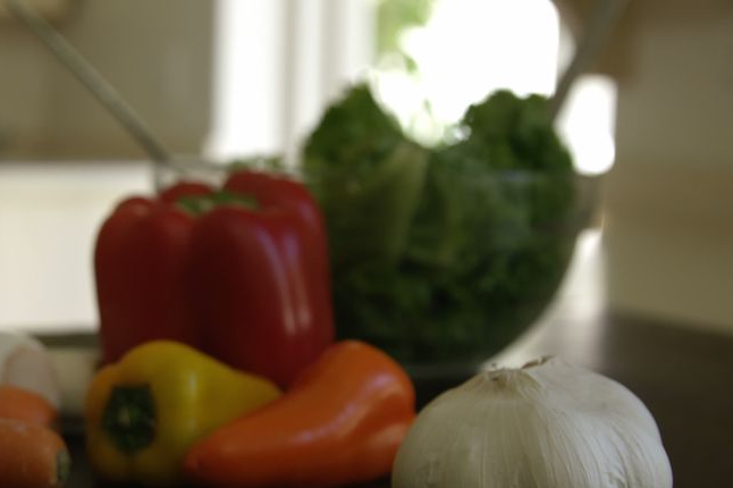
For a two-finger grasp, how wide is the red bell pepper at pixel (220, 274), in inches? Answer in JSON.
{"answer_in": 3.5}

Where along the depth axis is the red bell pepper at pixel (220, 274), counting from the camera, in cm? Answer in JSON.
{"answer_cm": 71.1}

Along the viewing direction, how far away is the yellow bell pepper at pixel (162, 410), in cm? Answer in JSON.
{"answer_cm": 64.0}

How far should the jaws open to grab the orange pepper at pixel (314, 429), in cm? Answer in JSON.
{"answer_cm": 3.7}

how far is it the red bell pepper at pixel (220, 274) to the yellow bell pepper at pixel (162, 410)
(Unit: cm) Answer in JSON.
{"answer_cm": 8.8}

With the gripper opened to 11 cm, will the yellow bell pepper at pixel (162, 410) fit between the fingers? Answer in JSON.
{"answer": true}

